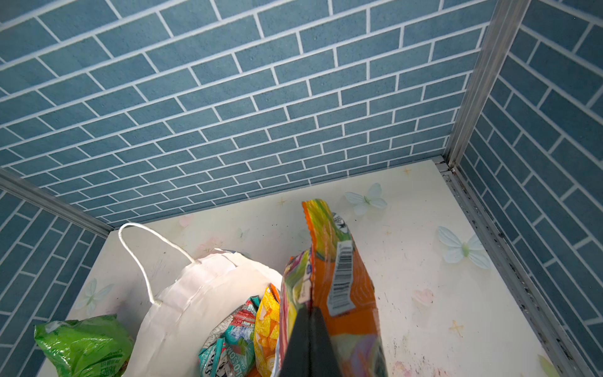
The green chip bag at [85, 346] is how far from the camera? I'd say 43.5 centimeters.
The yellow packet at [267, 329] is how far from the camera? I'd say 32.3 centimeters.
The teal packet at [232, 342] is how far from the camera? I'd say 37.8 centimeters.
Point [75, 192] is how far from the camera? I'd say 65.3 centimeters.
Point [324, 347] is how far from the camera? I'd say 6.9 centimeters.
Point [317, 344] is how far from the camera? I'd say 7.0 centimeters.
